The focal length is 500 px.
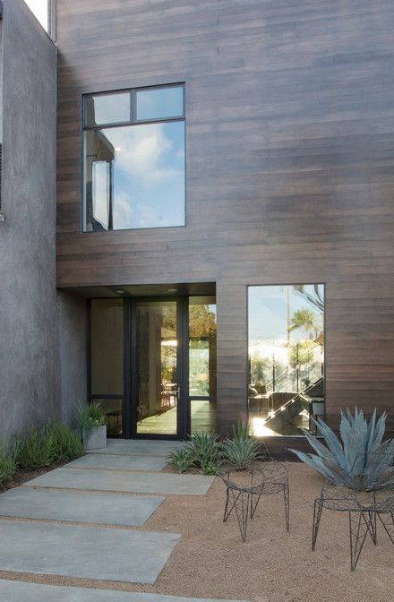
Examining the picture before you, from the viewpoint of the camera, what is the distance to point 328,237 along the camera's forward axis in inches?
262

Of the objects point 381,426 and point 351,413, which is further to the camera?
point 351,413

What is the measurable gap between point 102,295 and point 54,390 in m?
1.73

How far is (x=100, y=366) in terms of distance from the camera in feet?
27.6

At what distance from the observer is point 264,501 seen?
4872 mm

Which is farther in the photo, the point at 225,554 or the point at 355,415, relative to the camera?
the point at 355,415

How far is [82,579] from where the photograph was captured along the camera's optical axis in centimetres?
330

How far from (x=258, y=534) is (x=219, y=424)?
2.96 meters

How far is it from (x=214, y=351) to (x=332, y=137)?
3.59 metres

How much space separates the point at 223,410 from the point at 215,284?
182 cm

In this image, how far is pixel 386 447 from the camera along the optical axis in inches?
207

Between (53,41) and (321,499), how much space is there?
745 cm

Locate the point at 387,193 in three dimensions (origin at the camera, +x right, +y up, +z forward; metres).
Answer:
(2.55, 1.44, 6.50)

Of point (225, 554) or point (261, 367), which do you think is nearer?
point (225, 554)

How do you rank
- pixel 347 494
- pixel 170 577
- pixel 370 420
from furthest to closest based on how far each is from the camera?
pixel 370 420 → pixel 347 494 → pixel 170 577

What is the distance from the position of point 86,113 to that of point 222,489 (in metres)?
5.84

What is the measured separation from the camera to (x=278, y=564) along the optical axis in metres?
3.41

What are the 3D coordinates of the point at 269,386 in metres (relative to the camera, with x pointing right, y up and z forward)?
(1.00, -1.18, 6.78)

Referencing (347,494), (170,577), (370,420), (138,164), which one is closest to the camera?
(170,577)

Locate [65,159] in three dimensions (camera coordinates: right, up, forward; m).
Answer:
(-2.00, 2.16, 7.74)

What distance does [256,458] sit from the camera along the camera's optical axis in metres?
6.68

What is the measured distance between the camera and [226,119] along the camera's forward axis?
7.05 meters

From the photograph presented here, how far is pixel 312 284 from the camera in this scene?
6.70 metres
